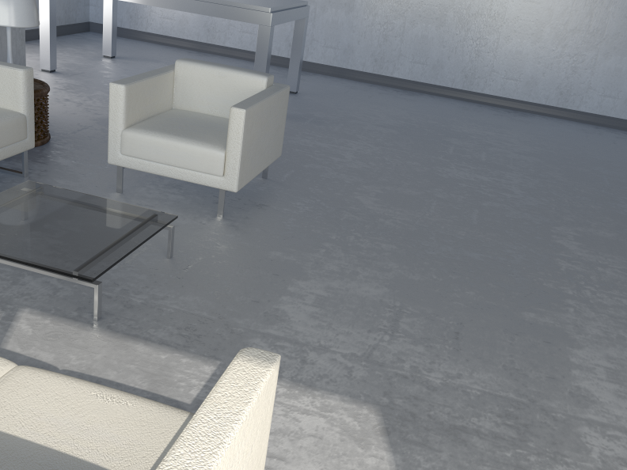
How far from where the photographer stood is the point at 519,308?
3.22 m

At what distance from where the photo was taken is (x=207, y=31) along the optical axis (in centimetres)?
823

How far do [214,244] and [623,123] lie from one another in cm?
564

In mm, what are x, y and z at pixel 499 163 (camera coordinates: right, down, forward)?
(1452, -557, 5536)

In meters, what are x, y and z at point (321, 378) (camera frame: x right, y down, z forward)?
(0.03, 0.51, 2.47)

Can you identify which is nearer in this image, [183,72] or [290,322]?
[290,322]

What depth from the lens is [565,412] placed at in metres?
2.50

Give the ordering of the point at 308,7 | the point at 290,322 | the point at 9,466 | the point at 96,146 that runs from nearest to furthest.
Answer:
the point at 9,466 → the point at 290,322 → the point at 96,146 → the point at 308,7

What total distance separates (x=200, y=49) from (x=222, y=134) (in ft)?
16.1

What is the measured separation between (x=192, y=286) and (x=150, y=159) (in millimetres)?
998

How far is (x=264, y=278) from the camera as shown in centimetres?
313

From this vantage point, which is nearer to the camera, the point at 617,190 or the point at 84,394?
the point at 84,394

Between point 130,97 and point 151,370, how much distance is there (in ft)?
5.92

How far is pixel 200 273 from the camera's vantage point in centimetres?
308

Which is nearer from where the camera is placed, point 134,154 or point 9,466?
point 9,466

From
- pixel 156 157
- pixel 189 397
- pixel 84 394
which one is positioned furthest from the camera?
pixel 156 157

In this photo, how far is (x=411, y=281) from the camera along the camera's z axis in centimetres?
332

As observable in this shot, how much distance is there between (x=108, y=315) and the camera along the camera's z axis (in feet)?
8.69

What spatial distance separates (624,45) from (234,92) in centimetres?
489

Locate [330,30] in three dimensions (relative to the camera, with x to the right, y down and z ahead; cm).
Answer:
(19, -227, 788)

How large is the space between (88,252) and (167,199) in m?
1.18

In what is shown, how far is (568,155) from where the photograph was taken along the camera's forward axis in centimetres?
610

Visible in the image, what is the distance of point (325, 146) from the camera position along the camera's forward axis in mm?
5274
